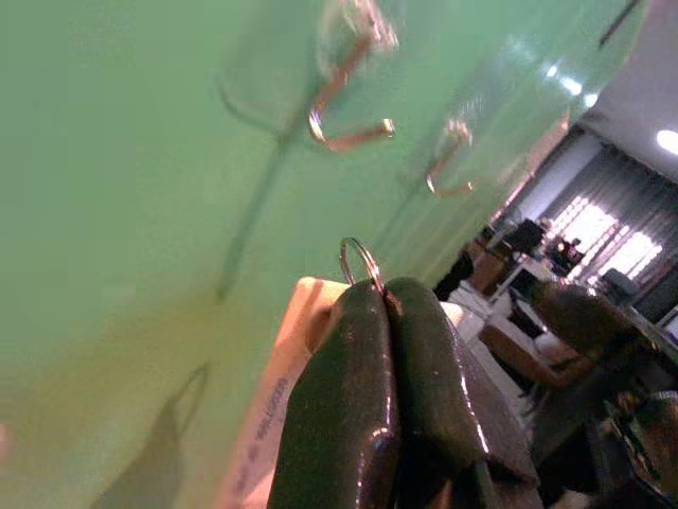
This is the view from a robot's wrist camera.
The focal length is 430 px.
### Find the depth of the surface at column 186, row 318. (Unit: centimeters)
12.7

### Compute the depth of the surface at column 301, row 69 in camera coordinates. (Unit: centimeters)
9.7

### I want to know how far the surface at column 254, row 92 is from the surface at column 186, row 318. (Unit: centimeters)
6.9

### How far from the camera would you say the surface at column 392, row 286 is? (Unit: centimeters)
9.9

